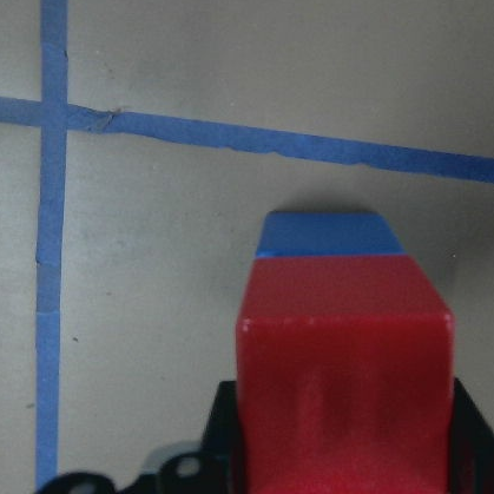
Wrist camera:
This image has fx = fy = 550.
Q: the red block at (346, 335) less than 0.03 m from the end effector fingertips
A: No
